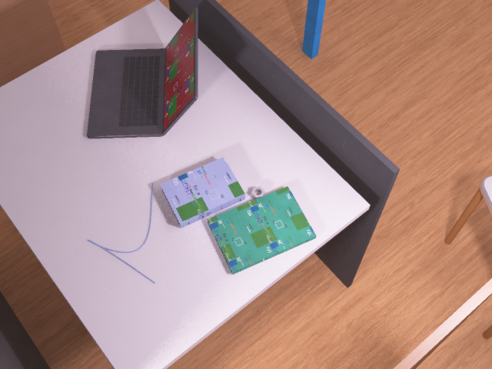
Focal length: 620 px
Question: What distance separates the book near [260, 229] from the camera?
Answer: Maybe 5.3 feet.

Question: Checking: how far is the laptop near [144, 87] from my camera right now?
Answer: That's 6.1 feet.

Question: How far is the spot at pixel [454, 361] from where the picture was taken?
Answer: 7.2 feet.

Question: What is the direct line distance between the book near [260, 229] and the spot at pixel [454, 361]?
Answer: I'd say 3.4 feet.

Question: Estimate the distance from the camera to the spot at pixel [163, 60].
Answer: Somewhere near 6.3 feet.

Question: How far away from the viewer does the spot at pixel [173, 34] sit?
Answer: Roughly 6.5 feet from the viewpoint.

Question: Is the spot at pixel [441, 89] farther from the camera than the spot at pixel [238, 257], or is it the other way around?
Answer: The spot at pixel [441, 89].

